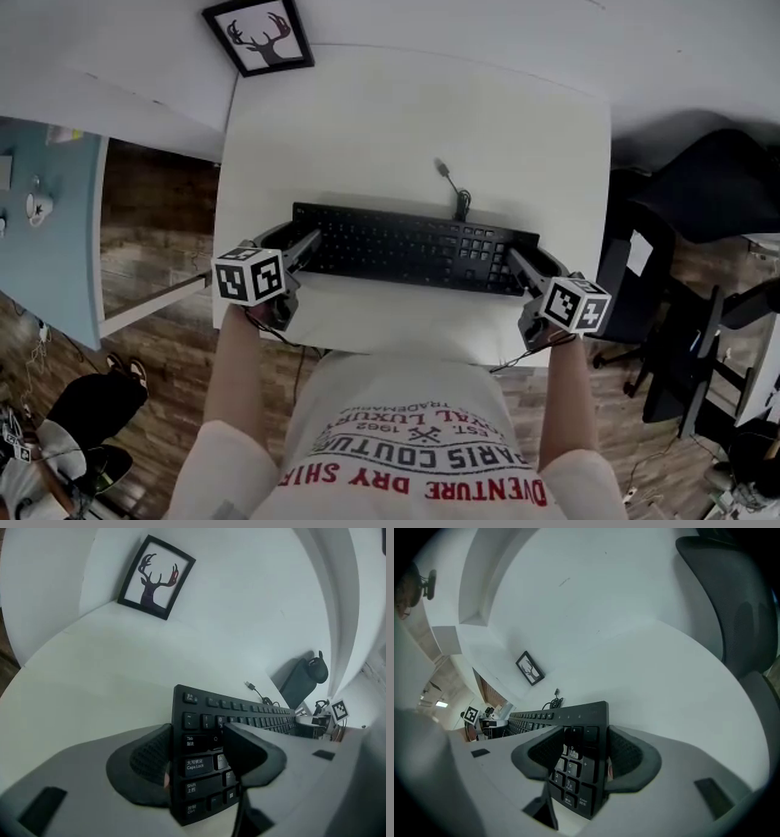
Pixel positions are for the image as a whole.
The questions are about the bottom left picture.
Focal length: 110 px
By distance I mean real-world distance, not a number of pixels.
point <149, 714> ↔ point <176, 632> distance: 9 inches
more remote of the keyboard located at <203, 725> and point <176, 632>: point <176, 632>
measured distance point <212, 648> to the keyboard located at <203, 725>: 11 inches
